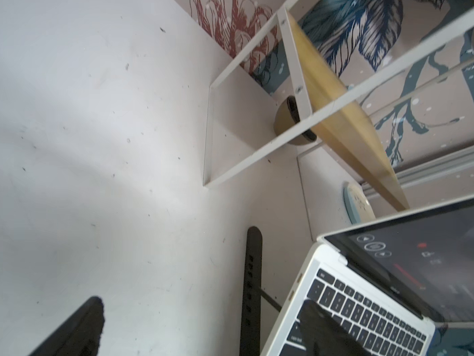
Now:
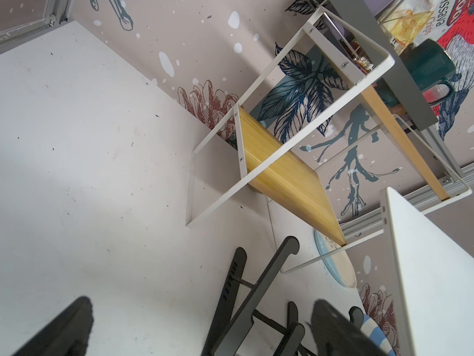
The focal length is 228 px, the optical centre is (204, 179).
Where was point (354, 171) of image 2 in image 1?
[401, 120]
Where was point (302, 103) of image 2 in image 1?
[357, 22]
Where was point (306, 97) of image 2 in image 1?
[366, 12]
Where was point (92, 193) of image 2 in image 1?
[66, 137]
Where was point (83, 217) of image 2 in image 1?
[51, 175]
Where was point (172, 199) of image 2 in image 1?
[185, 149]
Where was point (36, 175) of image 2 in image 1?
out of view
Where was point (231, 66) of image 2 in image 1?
out of view
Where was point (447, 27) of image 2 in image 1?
out of view
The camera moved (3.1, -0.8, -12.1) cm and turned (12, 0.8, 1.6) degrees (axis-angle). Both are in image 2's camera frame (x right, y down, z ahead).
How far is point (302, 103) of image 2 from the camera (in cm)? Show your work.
Same point in image 1: (357, 22)
Lens distortion: small, but non-square pixels can throw off triangulation
Depth by eye ≈ 68.4 cm
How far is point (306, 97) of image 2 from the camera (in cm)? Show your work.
Same point in image 1: (366, 12)
Lens distortion: small, but non-square pixels can throw off triangulation
Depth by eye ≈ 67.2 cm
